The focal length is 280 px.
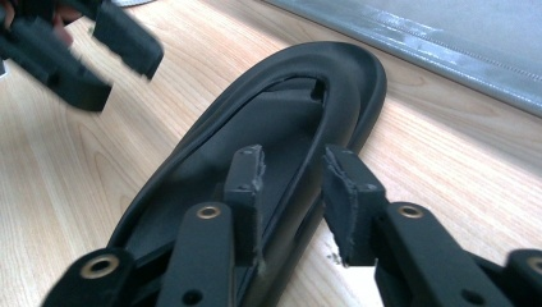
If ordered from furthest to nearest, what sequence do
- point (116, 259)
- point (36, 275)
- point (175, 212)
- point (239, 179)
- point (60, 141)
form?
point (60, 141), point (36, 275), point (175, 212), point (239, 179), point (116, 259)

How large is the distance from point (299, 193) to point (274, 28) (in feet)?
0.666

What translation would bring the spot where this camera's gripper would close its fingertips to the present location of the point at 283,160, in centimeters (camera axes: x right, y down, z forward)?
(-0.1, -0.2, 6.2)

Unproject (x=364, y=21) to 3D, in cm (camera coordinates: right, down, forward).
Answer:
(8.8, -12.2, 25.6)

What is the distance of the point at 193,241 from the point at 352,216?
42 mm

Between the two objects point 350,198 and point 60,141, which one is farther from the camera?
point 60,141

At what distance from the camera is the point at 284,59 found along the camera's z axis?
22.1 centimetres

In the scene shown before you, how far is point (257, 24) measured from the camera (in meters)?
0.295

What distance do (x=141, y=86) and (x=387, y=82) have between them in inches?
9.01

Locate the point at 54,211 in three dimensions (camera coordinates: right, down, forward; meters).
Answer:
(-0.167, 0.045, 0.213)

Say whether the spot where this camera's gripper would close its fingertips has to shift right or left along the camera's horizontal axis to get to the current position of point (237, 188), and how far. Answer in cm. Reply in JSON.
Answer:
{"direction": "left", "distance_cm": 1.8}

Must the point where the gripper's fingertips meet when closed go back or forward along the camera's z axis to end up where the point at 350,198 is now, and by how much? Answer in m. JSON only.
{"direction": "back", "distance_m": 0.036}

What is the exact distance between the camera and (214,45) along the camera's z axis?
290mm

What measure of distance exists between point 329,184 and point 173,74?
235 mm

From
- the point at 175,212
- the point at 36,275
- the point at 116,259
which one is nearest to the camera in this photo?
the point at 116,259

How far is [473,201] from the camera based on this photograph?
0.518 feet

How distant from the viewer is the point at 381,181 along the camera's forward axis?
0.175m

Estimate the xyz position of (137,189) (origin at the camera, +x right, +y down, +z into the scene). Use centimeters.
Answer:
(-10.0, 2.8, 20.9)

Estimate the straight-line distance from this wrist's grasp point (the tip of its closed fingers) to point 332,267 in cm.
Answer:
7.5

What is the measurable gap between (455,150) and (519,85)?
0.217 feet

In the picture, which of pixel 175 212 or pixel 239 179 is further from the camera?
pixel 175 212

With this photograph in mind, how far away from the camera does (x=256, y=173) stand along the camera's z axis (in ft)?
0.269

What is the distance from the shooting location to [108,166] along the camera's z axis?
0.743 feet

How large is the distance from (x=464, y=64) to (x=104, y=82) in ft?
0.772

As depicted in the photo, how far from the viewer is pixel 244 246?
75mm

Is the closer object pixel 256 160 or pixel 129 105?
pixel 256 160

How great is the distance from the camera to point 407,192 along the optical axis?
168 millimetres
